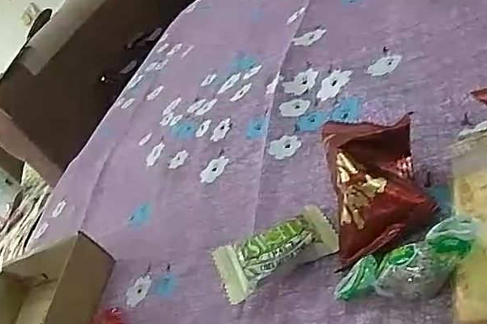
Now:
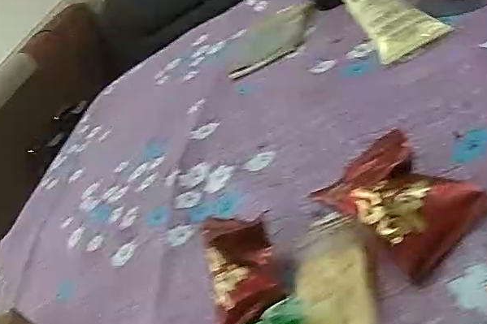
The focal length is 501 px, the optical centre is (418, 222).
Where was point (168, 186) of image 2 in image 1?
[269, 94]
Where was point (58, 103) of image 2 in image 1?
[131, 31]
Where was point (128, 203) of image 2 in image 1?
[217, 116]
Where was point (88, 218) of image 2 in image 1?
[169, 134]
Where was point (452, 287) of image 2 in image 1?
out of view
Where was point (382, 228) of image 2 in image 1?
out of view
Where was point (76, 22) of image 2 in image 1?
out of view
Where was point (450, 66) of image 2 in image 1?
out of view
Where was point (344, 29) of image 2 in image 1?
out of view
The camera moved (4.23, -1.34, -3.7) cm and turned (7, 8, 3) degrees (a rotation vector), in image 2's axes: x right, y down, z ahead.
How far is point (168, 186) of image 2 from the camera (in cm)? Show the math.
Same point in image 1: (269, 94)
Lens distortion: too large to triangulate
Depth by eye ≈ 36.2 cm
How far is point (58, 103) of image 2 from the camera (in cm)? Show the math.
Same point in image 1: (131, 31)
Lens distortion: too large to triangulate
Depth by eye ≈ 134.6 cm
